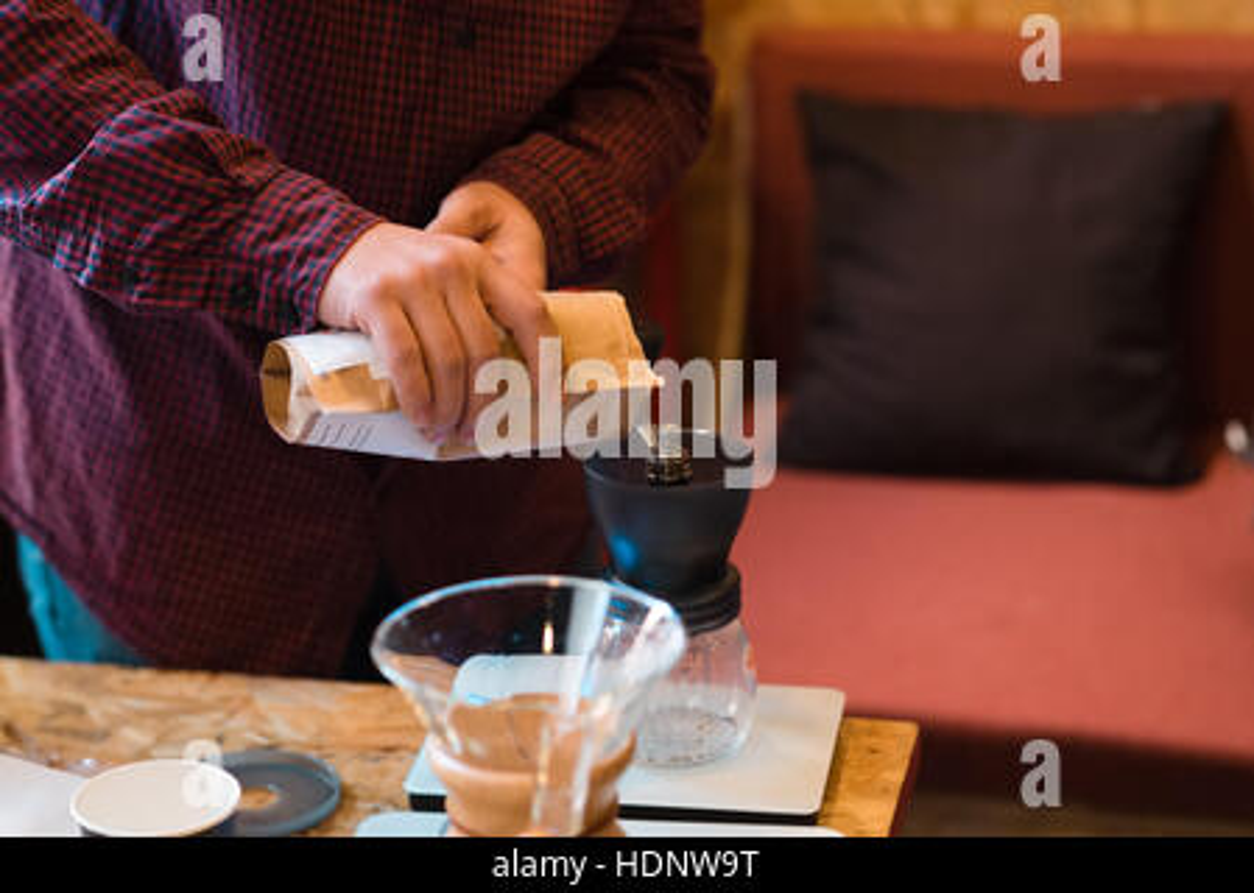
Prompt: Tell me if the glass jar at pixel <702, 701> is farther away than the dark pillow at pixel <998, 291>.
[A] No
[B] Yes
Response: A

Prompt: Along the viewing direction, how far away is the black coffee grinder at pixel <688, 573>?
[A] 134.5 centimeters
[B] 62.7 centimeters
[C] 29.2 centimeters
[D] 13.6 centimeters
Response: A

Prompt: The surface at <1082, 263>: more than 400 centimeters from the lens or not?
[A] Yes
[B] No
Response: B

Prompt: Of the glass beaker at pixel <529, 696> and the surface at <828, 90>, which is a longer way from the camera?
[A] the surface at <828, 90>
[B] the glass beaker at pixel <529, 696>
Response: A

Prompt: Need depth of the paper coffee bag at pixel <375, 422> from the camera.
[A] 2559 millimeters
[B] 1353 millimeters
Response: B

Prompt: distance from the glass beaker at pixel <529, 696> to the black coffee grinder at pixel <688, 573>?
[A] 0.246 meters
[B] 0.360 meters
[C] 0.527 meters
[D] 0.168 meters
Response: D

